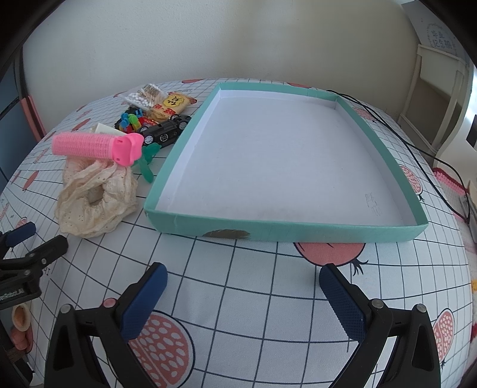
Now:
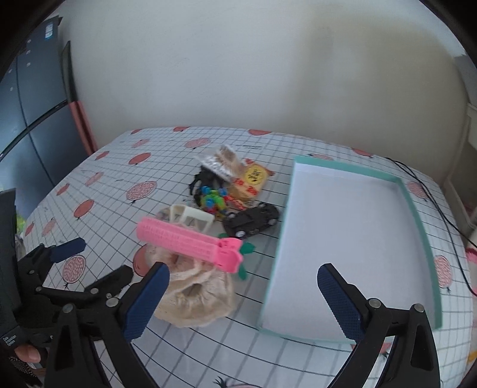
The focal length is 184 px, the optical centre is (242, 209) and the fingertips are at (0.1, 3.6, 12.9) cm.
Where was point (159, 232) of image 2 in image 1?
[68, 138]
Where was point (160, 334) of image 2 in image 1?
[70, 259]
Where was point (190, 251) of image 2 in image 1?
[91, 149]
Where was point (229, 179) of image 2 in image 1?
[150, 109]
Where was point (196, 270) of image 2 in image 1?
[96, 167]
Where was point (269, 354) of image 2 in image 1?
[177, 262]
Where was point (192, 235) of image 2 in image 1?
[94, 134]
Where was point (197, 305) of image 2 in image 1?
[100, 213]
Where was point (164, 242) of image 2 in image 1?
[71, 147]
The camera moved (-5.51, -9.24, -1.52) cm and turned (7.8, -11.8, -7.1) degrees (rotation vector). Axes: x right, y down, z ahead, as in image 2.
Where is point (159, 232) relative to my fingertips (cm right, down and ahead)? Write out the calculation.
In image 1: (68, 138)
Lens distortion: too large to triangulate
Estimated depth ≈ 16.4 cm
Right of the camera ≈ -7.9 cm
Down from the camera ≈ 2.2 cm
From the fingertips = (right, down, depth) − fingertips = (-7.9, 2.2, 16.4) − (0.1, 3.6, 12.9) = (-8.0, -1.4, 3.5) cm
Would the fingertips close on that exact spot? no
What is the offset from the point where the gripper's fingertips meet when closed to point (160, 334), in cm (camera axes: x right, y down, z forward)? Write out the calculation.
In image 1: (70, 259)
Lens distortion: too large to triangulate
Estimated depth ≈ 15.4 cm
Right of the camera ≈ -9.1 cm
Down from the camera ≈ 13.8 cm
From the fingertips = (right, down, depth) − fingertips = (-9.1, 13.8, 15.4) − (0.1, 3.6, 12.9) = (-9.2, 10.2, 2.5) cm
Would the fingertips close on that exact spot? no
